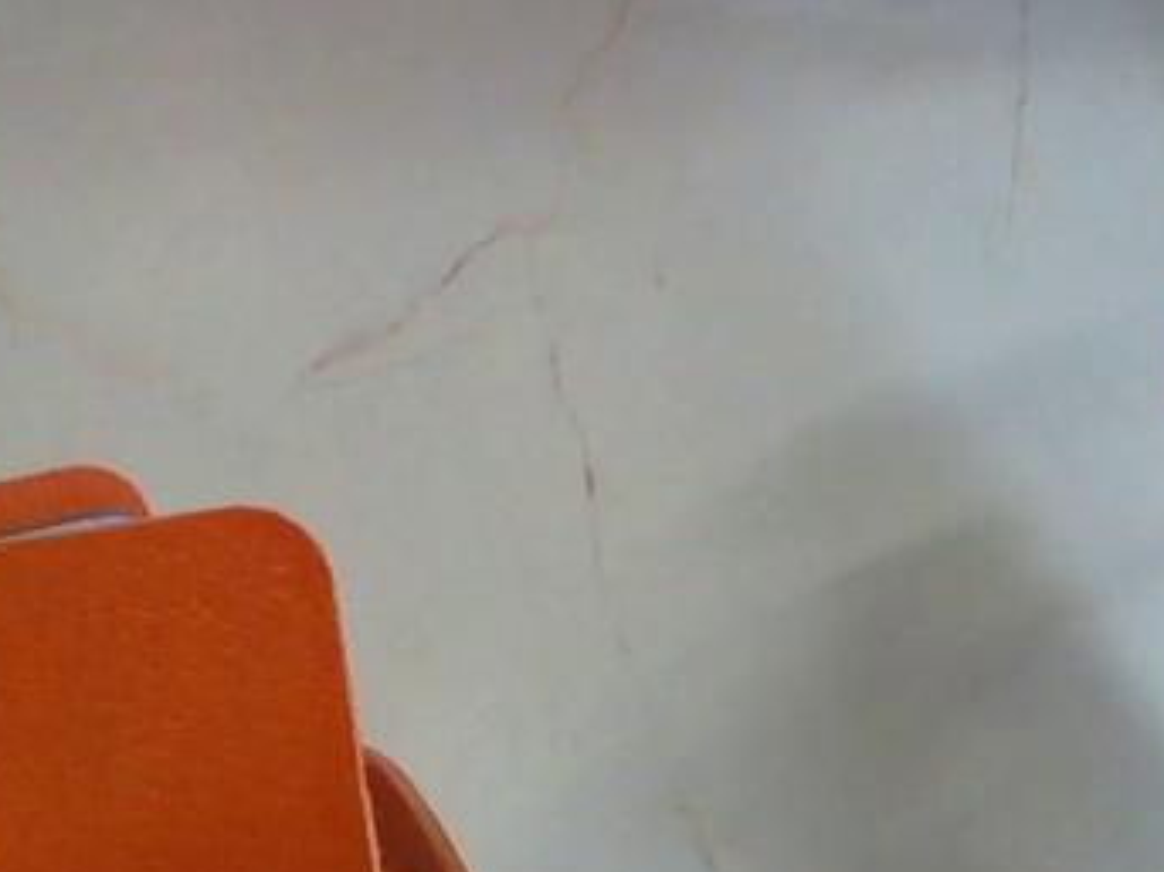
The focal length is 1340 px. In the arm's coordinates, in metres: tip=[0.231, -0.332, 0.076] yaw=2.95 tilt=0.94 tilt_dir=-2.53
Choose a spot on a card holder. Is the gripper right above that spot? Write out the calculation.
Card holder: at (42, 832)
Going straight down, the gripper lands at: (172, 736)
Error right in the picture ≈ -0.028 m
Error up in the picture ≈ 0.000 m
Picture right, in the arm's axes = (cos(yaw), sin(yaw)) = (cos(2.95), sin(2.95)) = (-0.982, 0.190)
Picture up, in the arm's axes = (-sin(yaw), cos(yaw)) = (-0.190, -0.982)
Move = error right * picture right + error up * picture up = -0.028 * (-0.982, 0.190) + 0.000 * (-0.190, -0.982) = (0.027, -0.005) m
New position = tip + move = (0.231, -0.332) + (0.027, -0.005) = (0.258, -0.337) m
Distance to move = sqrt(0.027^2 + (-0.005)^2) = 0.027 m
Lined up (within 0.02 m)? 0.027 >= 0.02, so no
